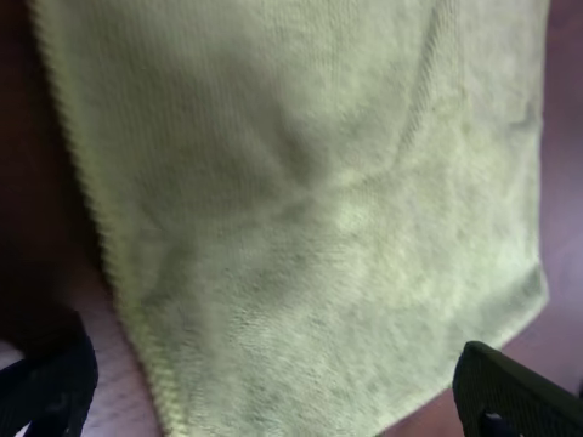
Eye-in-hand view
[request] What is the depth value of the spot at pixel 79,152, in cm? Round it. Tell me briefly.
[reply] The distance between the lens and the spot at pixel 79,152 is 9 cm.
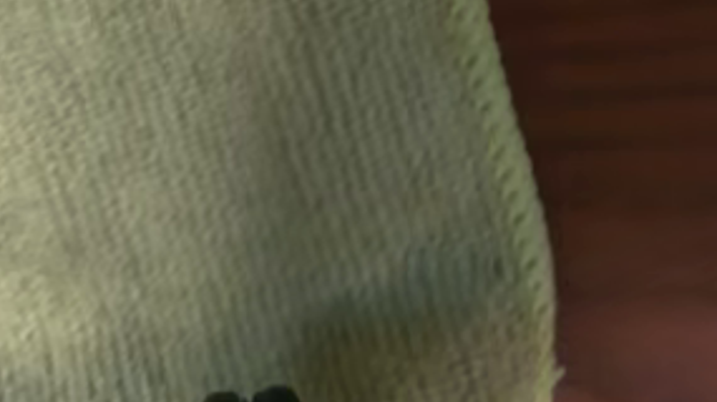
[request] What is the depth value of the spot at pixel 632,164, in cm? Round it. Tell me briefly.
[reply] The distance between the lens and the spot at pixel 632,164 is 11 cm.
